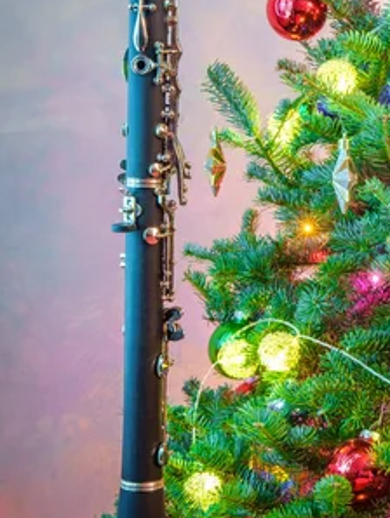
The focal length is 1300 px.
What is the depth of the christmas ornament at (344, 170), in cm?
158.5
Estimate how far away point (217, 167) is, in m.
1.70
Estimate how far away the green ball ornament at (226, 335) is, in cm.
185.1
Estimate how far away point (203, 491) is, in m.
1.62
